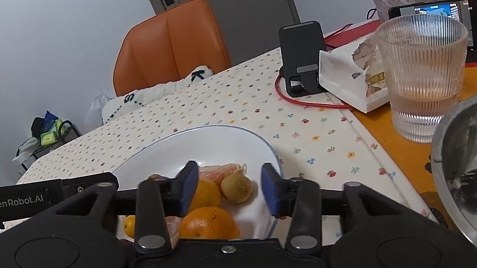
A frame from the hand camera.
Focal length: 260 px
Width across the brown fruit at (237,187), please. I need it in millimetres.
24
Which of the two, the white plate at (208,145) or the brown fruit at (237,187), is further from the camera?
white plate
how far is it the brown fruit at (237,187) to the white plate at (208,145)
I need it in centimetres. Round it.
8
